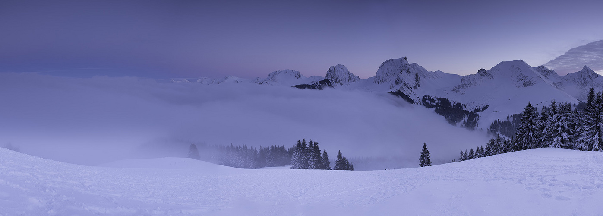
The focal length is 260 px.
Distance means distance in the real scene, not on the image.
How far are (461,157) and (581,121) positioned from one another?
34161 mm

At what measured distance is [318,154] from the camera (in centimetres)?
6669

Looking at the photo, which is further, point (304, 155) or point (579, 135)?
point (304, 155)

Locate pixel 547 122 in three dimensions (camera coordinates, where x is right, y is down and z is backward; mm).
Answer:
(42610, 2500, -44312)

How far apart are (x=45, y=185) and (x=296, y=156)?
55.4m

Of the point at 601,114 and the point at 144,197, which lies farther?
the point at 601,114

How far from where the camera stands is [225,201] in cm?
1490

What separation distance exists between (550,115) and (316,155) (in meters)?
45.8

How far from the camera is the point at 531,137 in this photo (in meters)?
46.8

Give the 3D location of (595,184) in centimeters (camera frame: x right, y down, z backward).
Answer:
(1252, 326, -1091)

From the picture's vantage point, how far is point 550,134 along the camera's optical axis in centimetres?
4378

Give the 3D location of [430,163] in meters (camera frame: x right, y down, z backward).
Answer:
(32.90, 14.08, -65.56)

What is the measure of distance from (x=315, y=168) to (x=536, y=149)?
4143 cm

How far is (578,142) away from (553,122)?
166 inches

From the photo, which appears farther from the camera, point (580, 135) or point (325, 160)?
point (325, 160)

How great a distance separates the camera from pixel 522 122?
49625 millimetres

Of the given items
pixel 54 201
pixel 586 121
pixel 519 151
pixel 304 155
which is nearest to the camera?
pixel 54 201

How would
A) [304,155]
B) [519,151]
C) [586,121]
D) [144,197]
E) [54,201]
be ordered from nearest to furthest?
[54,201] → [144,197] → [519,151] → [586,121] → [304,155]

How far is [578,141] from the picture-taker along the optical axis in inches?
1614

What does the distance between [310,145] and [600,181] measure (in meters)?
57.0

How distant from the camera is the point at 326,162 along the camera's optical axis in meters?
69.8

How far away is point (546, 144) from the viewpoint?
4372 cm

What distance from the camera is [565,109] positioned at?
144ft
